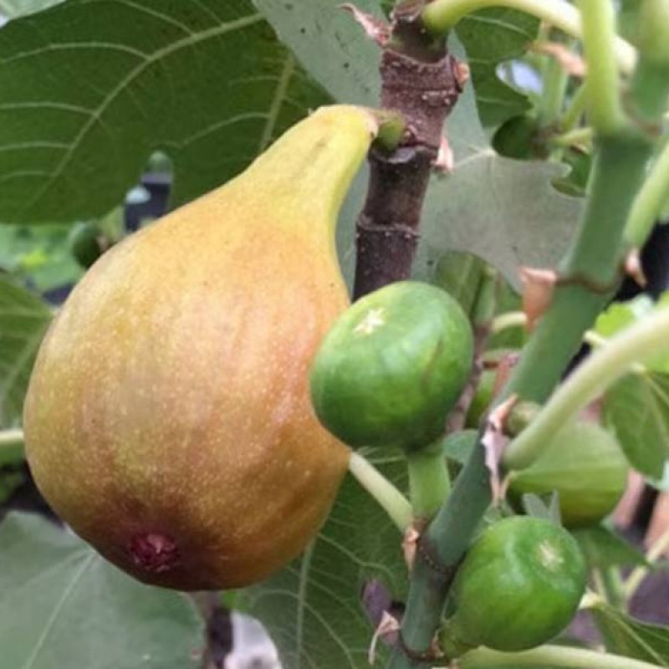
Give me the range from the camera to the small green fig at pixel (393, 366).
0.330 m
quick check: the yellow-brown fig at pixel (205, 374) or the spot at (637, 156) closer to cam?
the spot at (637, 156)
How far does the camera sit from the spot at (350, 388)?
0.328 m
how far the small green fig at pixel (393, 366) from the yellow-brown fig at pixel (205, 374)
0.040 m
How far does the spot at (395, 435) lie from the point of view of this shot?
0.336 m
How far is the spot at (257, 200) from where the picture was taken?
0.383 m
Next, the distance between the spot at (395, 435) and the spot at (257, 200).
0.064 m
